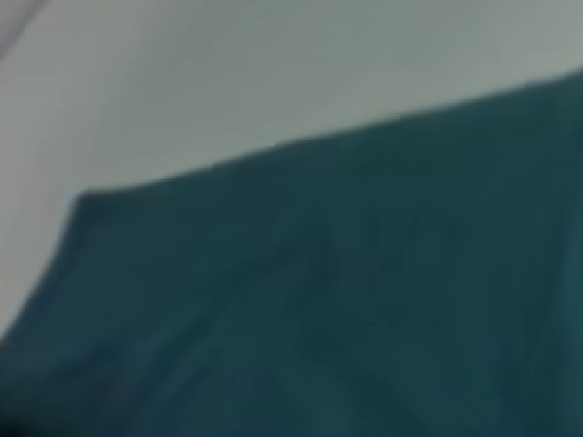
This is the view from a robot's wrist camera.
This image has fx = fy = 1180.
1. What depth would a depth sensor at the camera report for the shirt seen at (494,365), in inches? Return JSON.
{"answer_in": 17.4}
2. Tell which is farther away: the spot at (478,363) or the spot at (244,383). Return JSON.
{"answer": "spot at (244,383)"}
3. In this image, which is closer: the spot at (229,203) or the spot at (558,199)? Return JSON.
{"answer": "spot at (558,199)"}
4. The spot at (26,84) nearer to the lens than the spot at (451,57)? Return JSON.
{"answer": false}
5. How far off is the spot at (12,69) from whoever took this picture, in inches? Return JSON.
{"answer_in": 43.6}
